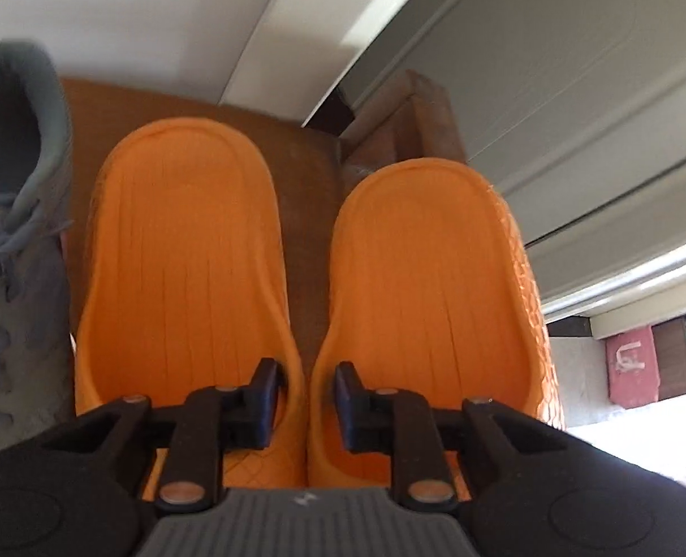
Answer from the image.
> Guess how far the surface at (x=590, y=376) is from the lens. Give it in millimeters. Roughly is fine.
1718
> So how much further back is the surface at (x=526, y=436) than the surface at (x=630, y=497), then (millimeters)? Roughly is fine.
26
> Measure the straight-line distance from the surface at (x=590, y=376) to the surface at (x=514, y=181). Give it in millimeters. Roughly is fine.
1229
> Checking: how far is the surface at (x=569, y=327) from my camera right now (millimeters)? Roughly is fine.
1718
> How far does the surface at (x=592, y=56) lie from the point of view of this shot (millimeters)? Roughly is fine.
795
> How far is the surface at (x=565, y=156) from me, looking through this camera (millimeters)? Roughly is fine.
909
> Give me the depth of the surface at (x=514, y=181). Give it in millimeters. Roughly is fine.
1028
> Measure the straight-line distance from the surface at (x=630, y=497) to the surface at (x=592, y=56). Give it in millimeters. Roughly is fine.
1098
